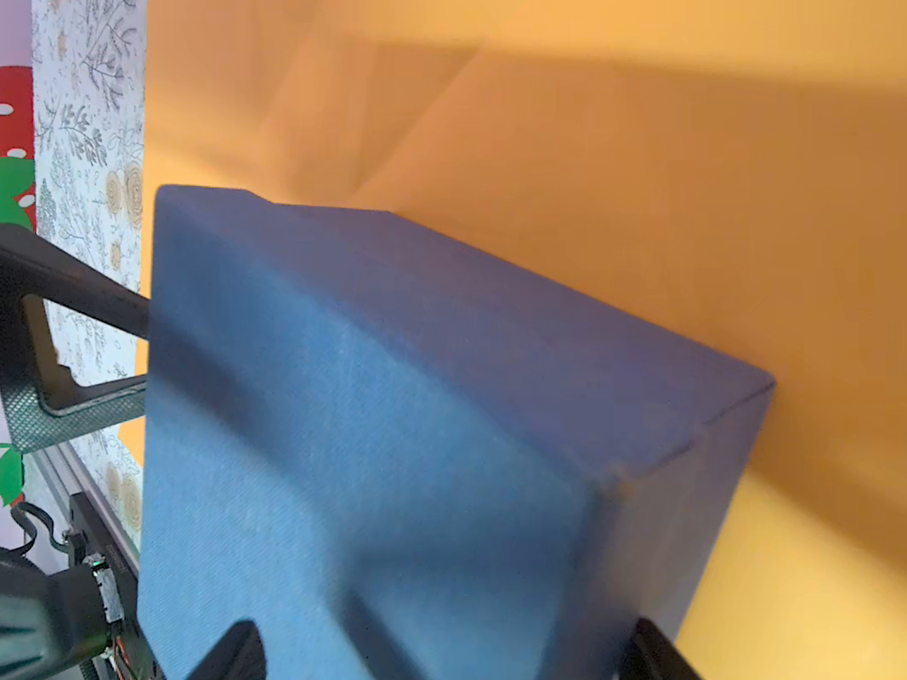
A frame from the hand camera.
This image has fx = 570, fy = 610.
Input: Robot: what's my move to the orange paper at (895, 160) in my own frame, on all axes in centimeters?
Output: 8cm right; 7cm up; 4cm forward.
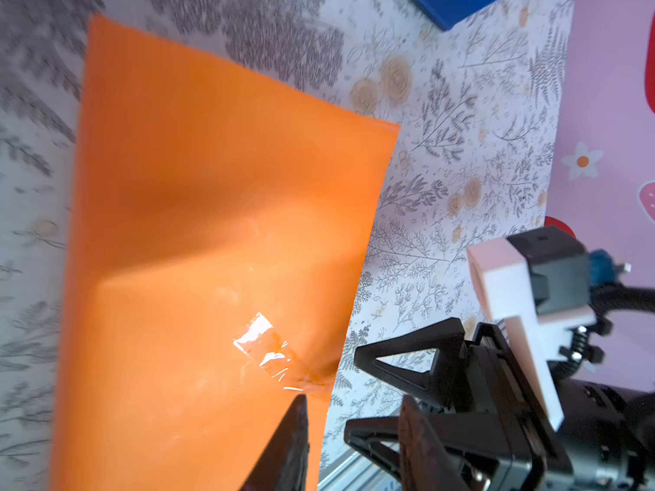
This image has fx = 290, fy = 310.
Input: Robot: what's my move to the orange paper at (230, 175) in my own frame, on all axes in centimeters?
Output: 5cm left; 6cm up; 7cm forward.
